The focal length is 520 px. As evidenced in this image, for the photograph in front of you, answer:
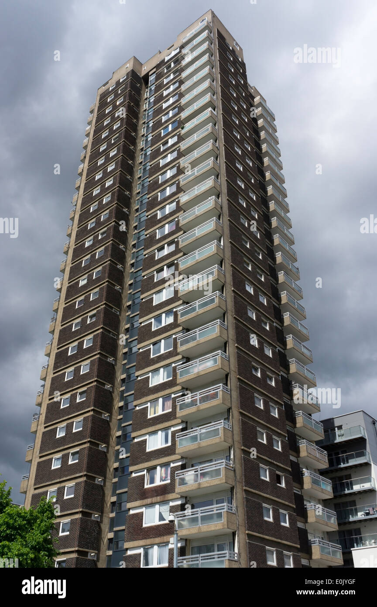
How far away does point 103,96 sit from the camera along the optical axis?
209ft

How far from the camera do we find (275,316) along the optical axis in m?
42.3

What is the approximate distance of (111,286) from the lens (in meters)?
43.5

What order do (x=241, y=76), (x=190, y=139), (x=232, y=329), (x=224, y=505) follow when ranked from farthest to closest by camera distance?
(x=241, y=76) > (x=190, y=139) > (x=232, y=329) > (x=224, y=505)

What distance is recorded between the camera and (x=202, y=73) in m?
49.9

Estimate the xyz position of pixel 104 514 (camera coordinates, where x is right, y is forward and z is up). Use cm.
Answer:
(-551, 3388, -1376)

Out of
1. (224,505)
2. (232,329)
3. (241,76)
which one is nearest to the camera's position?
(224,505)

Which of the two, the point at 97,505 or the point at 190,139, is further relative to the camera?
the point at 190,139

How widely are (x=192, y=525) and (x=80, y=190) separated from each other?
3936cm

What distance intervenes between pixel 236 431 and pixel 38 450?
17631 mm

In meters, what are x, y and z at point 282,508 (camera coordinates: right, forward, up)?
(5.56, 30.56, -12.05)

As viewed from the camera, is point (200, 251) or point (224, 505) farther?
point (200, 251)

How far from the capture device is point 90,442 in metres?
35.5

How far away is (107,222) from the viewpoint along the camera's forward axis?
48.1 meters

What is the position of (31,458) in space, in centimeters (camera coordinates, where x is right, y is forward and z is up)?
(-1194, 3944, -1178)

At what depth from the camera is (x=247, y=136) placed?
50656mm

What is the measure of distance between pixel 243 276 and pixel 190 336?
772cm

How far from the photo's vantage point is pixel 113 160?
53438mm

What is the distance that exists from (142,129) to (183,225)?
21707 millimetres

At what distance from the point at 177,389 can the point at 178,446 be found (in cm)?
414

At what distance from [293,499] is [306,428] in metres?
6.90

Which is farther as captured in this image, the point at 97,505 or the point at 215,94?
the point at 215,94

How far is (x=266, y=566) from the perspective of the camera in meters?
26.7
